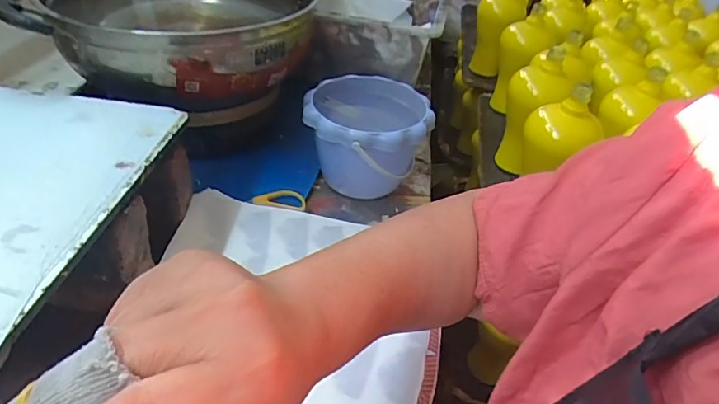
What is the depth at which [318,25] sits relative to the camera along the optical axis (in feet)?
2.493

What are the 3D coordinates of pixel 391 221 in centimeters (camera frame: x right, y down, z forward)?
(2.2, 1.4, 34.4)

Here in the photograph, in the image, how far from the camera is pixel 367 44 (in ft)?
2.635

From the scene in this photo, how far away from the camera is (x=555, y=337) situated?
291 millimetres

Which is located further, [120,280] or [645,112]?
[645,112]

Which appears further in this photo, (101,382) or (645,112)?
(645,112)

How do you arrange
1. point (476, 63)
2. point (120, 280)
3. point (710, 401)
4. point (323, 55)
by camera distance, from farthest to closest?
point (476, 63), point (323, 55), point (120, 280), point (710, 401)

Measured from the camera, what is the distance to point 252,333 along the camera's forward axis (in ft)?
0.540

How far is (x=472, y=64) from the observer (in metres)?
1.235

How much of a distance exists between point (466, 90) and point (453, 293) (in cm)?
101.3

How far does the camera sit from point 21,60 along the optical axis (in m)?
0.741

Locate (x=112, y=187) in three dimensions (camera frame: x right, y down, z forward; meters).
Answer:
(-0.201, -0.012, 0.397)

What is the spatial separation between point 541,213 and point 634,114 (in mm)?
558

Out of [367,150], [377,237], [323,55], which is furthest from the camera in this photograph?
[323,55]

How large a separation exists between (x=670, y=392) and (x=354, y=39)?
2.316 feet

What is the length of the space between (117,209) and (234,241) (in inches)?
6.39

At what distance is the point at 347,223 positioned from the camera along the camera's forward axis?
0.584 metres

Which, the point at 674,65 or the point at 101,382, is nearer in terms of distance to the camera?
the point at 101,382

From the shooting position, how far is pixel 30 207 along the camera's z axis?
0.375 metres

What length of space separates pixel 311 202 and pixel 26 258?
0.327 metres

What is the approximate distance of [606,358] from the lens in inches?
9.57

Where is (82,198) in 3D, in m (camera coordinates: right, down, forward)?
(-0.218, -0.003, 0.384)

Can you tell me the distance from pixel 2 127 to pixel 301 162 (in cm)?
32.8
